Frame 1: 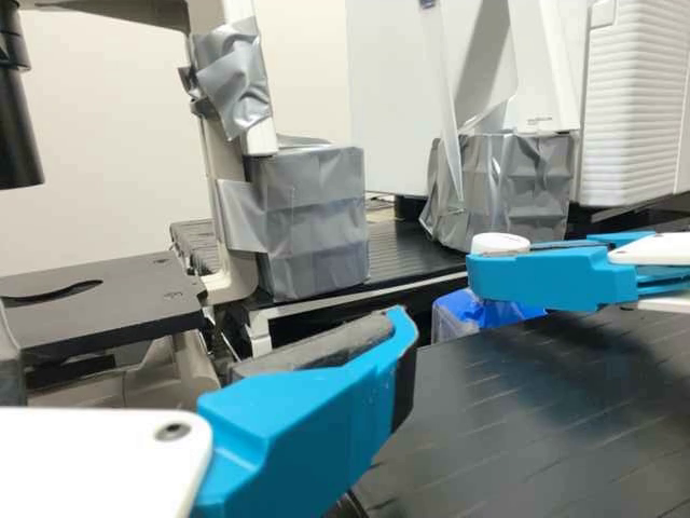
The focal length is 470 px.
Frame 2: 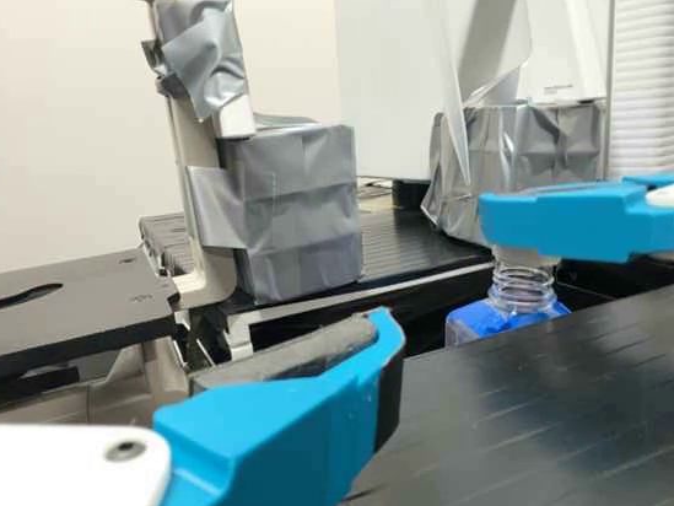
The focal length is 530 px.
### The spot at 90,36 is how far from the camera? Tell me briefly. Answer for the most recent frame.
96.9 cm from the camera.

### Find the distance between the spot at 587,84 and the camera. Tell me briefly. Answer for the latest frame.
The camera is 42.2 cm from the spot at 587,84.

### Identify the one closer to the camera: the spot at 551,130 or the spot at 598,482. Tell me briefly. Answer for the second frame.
The spot at 598,482 is nearer the lens.

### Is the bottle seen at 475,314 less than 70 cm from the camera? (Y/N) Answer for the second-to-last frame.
Y

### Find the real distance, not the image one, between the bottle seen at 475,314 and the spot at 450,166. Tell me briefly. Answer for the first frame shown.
Roughly 13.4 cm in a straight line.

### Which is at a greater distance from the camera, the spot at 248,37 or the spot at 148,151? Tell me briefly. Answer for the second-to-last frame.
That would be the spot at 148,151.

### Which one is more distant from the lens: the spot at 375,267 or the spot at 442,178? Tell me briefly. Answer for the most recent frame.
That would be the spot at 442,178.

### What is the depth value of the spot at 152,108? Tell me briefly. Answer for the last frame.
Maybe 103.1 cm.

